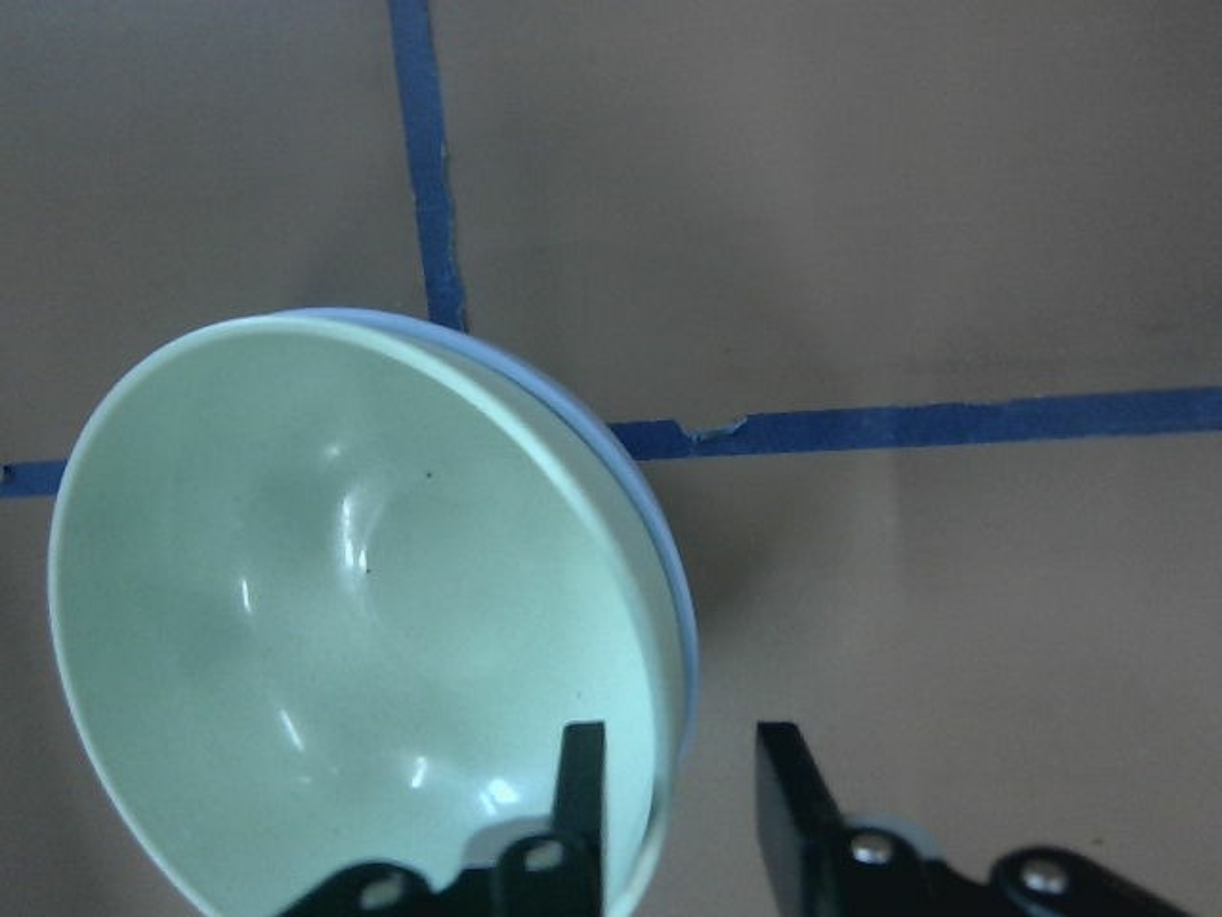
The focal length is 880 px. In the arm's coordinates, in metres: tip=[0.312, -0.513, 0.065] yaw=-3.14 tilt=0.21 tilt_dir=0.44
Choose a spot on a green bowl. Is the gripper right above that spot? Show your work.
Green bowl: at (354, 562)
Spot straight below the gripper: (682, 784)
Offset right in the picture ≈ -0.089 m
Offset up in the picture ≈ 0.021 m
Picture right, in the arm's axes = (cos(yaw), sin(yaw)) = (cos(-3.14), sin(-3.14)) = (-1.000, -0.002)
Picture up, in the arm's axes = (-sin(yaw), cos(yaw)) = (0.002, -1.000)
Move = offset right × picture right + offset up × picture up = -0.089 × (-1.000, -0.002) + 0.021 × (0.002, -1.000) = (0.089, -0.021) m
Goal = tip + move = (0.312, -0.513) + (0.089, -0.021) = (0.401, -0.534) m
Length of the move = √(0.089² + (-0.021)²) = 0.091 m
Lined up (within 0.02 m)? 0.091 ≥ 0.02, so no
